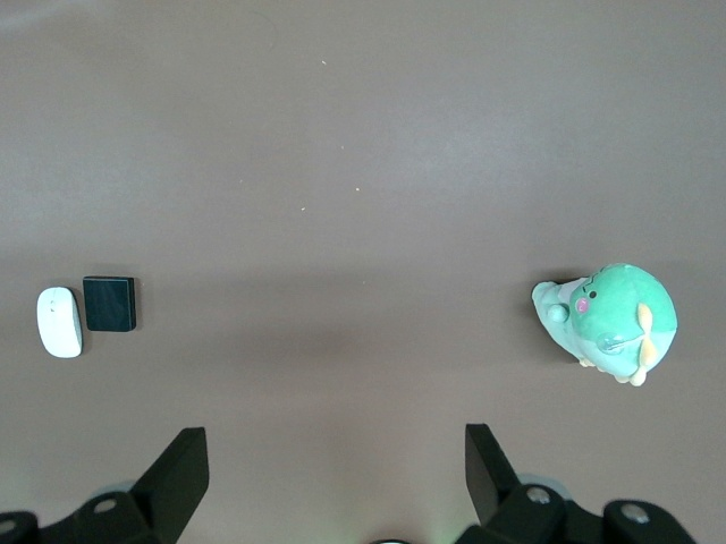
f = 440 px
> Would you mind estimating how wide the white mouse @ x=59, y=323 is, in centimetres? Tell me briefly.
About 6.1 cm across.
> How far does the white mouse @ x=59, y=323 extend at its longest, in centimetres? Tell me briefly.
It's about 11.2 cm long.
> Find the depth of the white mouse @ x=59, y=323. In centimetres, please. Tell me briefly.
That's 66.6 cm.
